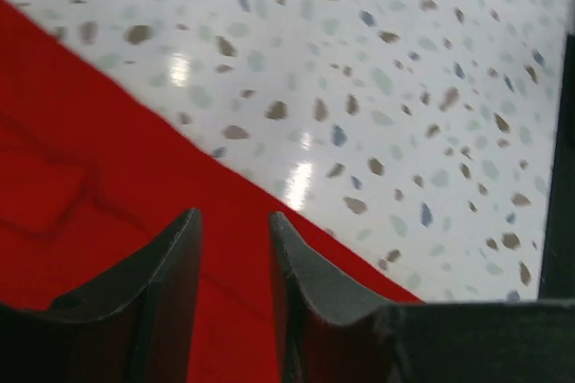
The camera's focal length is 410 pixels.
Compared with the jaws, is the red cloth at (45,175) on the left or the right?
Compared with the jaws, the red cloth at (45,175) is off to the left.
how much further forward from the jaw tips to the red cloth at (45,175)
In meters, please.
The forward offset of the red cloth at (45,175) from the gripper's fingertips along the approach axis is 0.098 m.
